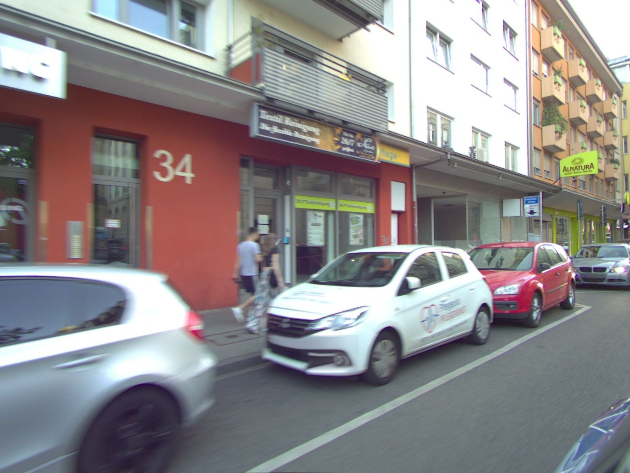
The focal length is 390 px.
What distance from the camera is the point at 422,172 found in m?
14.1

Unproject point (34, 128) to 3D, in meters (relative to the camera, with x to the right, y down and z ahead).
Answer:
(-4.61, -1.71, 6.11)

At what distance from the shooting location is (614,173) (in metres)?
35.7

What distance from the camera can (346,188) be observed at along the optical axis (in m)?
13.3

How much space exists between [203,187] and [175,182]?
0.60 metres

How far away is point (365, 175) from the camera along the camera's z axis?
1180 centimetres

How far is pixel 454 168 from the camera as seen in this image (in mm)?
15060

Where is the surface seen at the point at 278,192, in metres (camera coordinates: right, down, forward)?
(-0.92, -1.09, 9.87)

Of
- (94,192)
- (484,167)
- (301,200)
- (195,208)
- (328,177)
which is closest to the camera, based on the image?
(94,192)

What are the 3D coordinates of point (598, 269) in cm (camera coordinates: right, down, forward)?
(857, 94, 1251)

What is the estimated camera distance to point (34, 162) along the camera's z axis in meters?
6.04

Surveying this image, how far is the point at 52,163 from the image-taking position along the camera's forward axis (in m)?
5.85

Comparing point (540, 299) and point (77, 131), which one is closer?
point (77, 131)

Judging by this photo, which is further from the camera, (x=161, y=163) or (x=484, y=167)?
(x=484, y=167)

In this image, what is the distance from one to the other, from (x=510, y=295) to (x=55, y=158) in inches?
306

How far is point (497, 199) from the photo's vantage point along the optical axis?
19.4 m

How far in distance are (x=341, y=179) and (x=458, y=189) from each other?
7125 millimetres

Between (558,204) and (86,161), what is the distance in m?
26.1

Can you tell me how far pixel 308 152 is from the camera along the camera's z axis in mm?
9877

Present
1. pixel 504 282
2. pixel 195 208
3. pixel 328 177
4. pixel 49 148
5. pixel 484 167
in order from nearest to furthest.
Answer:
pixel 49 148 → pixel 504 282 → pixel 195 208 → pixel 328 177 → pixel 484 167

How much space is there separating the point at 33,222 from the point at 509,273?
27.7 ft

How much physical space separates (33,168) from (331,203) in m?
6.82
